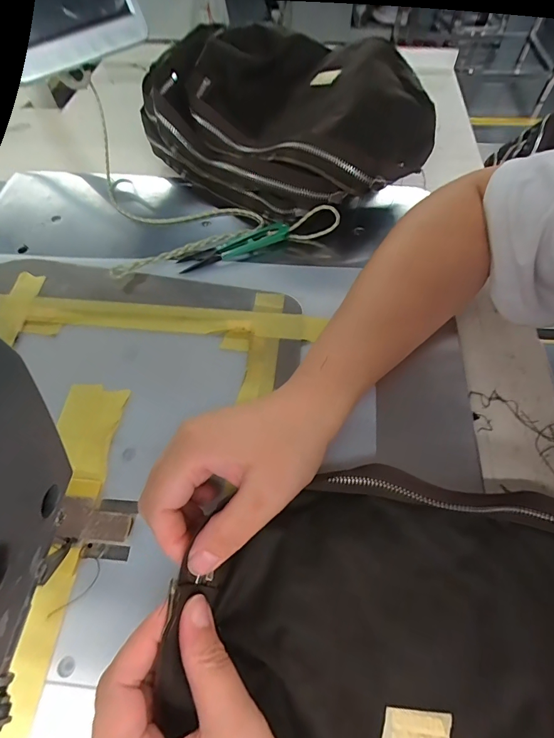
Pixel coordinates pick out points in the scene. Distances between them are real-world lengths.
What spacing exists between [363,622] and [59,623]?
0.551 feet

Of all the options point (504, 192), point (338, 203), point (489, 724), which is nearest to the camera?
point (489, 724)

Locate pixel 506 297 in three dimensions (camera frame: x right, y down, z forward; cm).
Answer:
(16.8, -5.2, 28.2)

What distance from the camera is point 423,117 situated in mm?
341

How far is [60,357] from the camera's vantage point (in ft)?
0.99

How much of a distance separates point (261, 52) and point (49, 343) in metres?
0.35

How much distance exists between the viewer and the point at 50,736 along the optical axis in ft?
0.63

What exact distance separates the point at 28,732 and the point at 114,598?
65mm

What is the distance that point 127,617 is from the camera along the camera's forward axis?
0.22 metres

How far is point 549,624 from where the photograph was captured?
207 millimetres

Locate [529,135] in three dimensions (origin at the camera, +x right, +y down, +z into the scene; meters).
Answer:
(0.390, -0.361, 0.593)

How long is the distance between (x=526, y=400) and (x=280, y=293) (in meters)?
0.21

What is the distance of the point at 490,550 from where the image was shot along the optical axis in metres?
0.22

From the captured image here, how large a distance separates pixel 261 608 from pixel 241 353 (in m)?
0.17

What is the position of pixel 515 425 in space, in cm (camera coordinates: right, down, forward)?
(17.2, 4.0, 27.7)

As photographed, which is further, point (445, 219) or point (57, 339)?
point (57, 339)

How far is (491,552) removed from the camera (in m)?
0.22

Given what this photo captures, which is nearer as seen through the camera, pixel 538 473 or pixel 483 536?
pixel 483 536

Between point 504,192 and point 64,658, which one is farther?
point 504,192

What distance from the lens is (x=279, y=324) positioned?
310mm

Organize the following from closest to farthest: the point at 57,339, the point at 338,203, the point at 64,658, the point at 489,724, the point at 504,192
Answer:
the point at 489,724, the point at 64,658, the point at 504,192, the point at 57,339, the point at 338,203

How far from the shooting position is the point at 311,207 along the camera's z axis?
1.137 feet

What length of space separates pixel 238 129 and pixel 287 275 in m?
0.18
